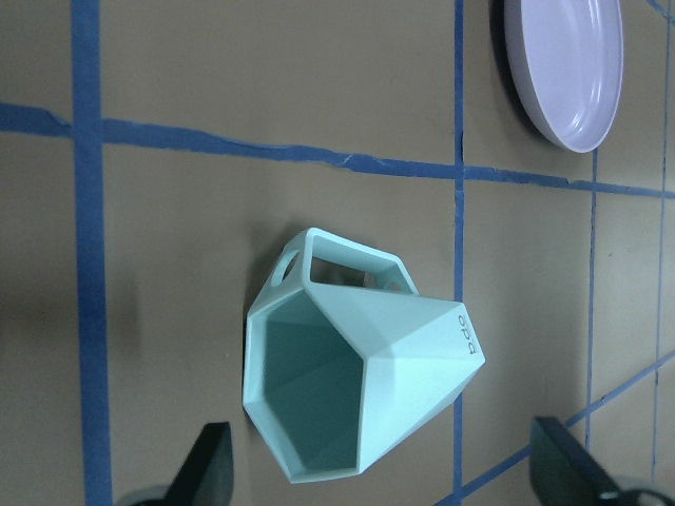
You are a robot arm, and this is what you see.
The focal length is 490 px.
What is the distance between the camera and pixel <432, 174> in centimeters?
32.7 cm
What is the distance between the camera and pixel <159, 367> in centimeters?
20.5 cm
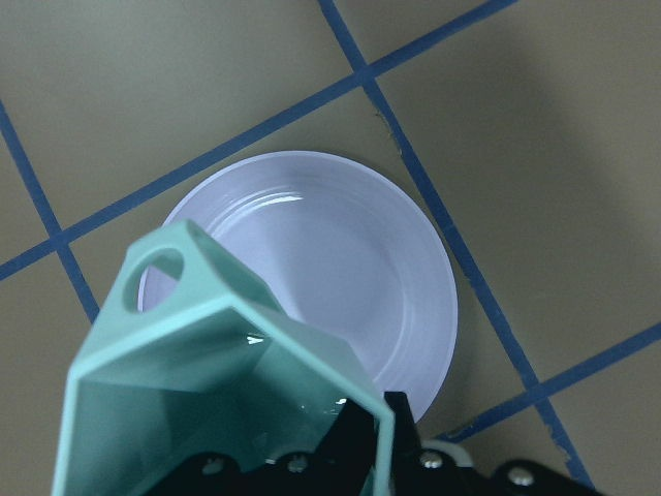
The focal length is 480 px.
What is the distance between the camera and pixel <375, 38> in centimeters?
32.0 cm
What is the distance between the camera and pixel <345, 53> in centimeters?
32.1 cm
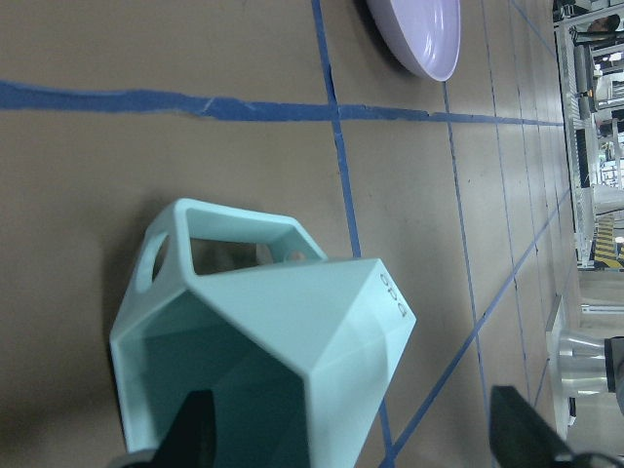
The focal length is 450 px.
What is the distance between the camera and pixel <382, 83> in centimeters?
34.8 cm
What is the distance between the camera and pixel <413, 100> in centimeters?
40.2 cm
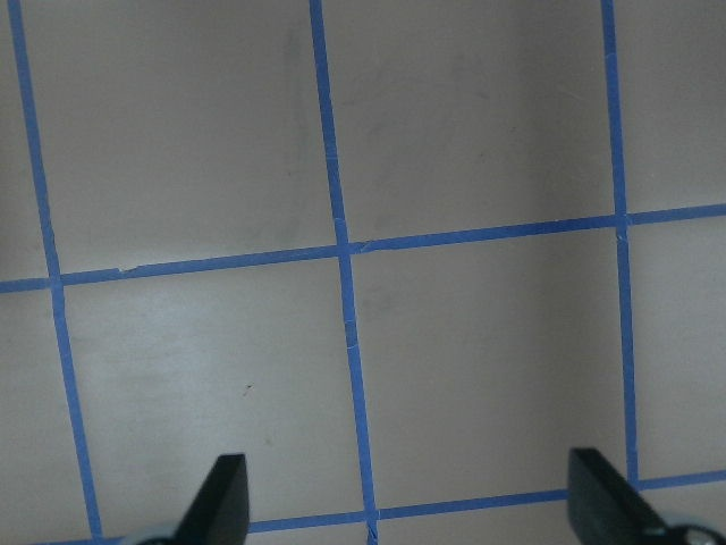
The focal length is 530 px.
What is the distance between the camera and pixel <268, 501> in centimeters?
46.7 cm
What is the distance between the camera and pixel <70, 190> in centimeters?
43.7 cm
